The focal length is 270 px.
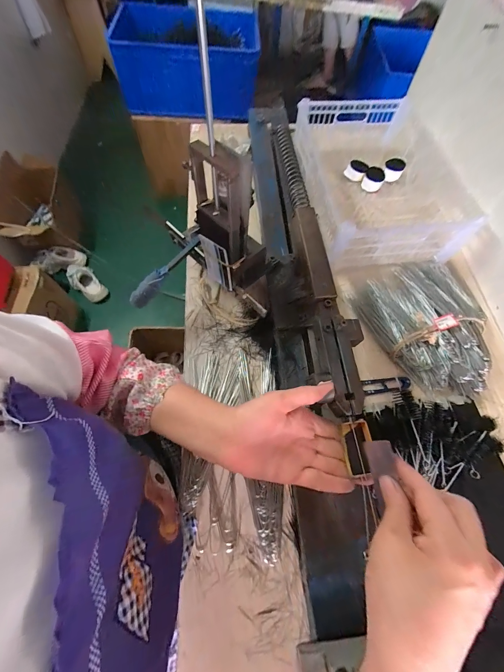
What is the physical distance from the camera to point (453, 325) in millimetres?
459

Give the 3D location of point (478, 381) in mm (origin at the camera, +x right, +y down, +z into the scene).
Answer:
(374, 75, 444)

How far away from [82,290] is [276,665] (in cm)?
138.0

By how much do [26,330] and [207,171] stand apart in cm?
24.6

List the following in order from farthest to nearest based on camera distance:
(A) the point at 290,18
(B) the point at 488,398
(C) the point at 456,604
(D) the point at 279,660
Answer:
(A) the point at 290,18 > (B) the point at 488,398 > (D) the point at 279,660 > (C) the point at 456,604

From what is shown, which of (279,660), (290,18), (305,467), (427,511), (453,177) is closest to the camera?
(427,511)

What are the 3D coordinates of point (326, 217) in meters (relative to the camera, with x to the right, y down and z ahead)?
(0.157, -0.249, 0.563)

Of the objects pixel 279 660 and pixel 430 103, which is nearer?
pixel 279 660

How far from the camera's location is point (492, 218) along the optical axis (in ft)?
1.643

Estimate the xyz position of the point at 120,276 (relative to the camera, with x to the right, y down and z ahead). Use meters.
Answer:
(-0.692, -0.312, 1.417)

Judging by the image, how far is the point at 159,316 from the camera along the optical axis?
1.669 meters

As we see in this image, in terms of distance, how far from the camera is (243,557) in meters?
0.359

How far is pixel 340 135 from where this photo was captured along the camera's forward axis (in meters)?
0.646

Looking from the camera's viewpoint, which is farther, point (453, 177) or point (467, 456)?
point (453, 177)

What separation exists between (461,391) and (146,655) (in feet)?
1.722

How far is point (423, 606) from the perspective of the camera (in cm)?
16.2

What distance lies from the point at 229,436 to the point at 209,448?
25 millimetres

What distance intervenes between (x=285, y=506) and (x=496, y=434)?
34.3cm

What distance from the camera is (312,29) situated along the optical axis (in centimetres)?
175.7

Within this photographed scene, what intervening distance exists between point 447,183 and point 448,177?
0.012 metres

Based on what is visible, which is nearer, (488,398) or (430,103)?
(488,398)

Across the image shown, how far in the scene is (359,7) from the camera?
1.033 meters

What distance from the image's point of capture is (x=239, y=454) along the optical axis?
0.266 meters
